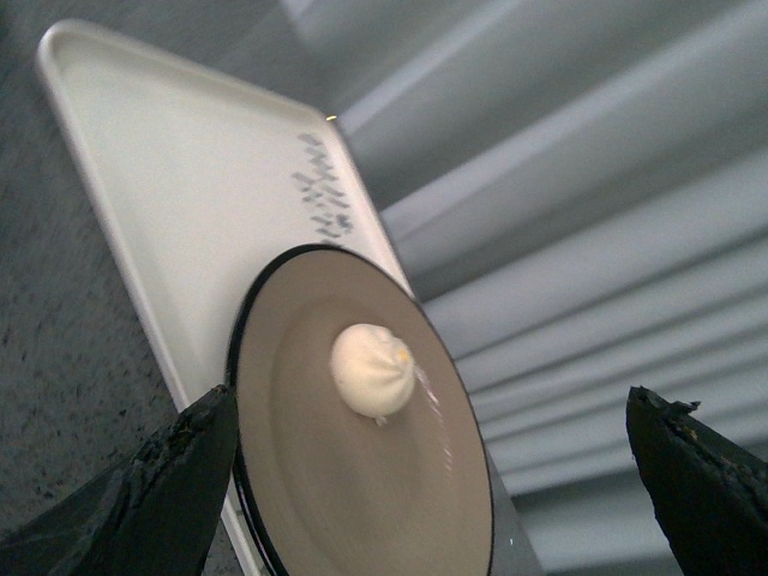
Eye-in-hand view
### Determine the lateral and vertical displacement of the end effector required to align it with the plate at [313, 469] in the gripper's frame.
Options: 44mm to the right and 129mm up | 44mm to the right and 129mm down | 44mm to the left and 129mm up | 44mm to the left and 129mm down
44mm to the left and 129mm down

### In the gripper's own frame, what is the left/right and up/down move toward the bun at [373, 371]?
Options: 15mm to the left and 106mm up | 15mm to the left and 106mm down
15mm to the left and 106mm down

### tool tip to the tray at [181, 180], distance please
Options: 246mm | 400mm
246mm

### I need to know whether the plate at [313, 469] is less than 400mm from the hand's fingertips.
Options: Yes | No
Yes

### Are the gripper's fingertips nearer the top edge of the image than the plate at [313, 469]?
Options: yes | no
yes

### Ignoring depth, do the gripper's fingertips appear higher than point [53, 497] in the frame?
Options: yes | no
yes

